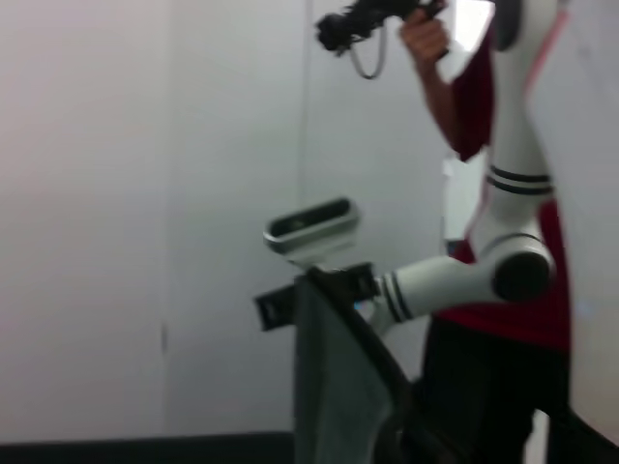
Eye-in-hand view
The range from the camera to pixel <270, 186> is 900 mm.
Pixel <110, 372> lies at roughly 855 mm from the camera.
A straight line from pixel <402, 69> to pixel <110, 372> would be 652 mm long.
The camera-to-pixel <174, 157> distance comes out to 857 mm.
